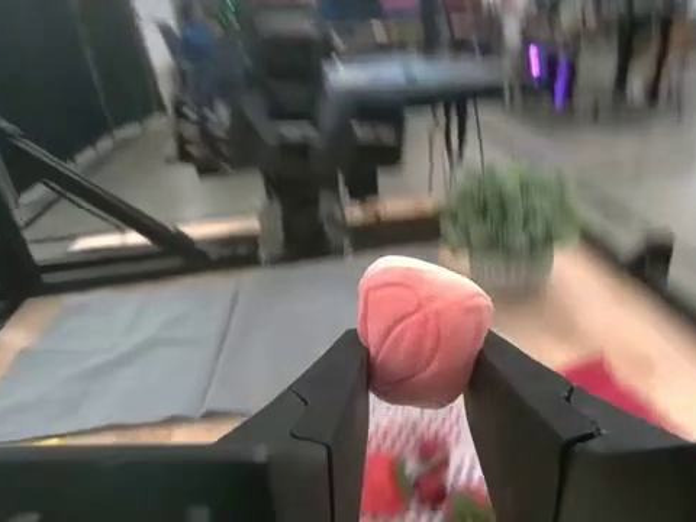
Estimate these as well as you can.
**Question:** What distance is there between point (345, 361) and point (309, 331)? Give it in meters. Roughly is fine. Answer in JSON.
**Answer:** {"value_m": 0.41}

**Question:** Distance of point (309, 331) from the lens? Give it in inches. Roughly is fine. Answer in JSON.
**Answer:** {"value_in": 19}

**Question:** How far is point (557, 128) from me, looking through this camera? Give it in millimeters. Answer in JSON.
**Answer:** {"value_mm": 4116}

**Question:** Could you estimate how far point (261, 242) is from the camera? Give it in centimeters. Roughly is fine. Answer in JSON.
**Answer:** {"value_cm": 64}

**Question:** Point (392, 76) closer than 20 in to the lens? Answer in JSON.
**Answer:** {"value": false}

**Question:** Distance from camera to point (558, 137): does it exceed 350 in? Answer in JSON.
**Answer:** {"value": false}

